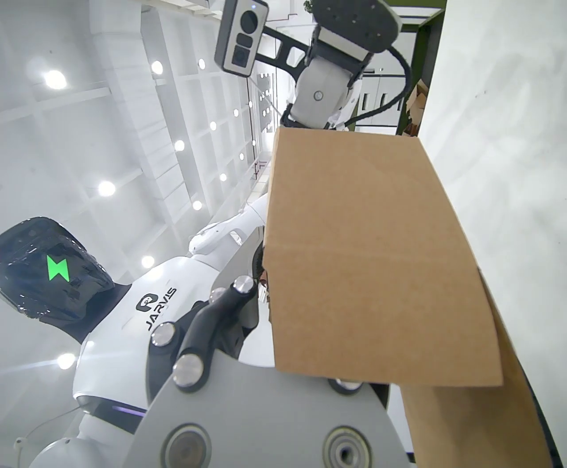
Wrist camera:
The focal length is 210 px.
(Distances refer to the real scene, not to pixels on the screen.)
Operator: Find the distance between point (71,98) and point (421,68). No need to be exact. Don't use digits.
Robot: four hundred thirty-nine centimetres
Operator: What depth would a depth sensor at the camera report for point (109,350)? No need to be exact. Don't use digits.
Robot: twenty-eight centimetres
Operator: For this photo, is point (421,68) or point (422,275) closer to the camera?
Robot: point (422,275)
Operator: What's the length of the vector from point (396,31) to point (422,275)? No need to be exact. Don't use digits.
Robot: fourteen centimetres
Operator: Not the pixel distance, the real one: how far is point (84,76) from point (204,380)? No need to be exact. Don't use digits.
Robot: four hundred eighty-five centimetres
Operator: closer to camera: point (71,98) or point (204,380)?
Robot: point (204,380)
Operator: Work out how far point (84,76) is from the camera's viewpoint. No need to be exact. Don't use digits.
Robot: two hundred ninety-eight centimetres
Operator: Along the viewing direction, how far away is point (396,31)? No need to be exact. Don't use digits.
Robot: twelve centimetres
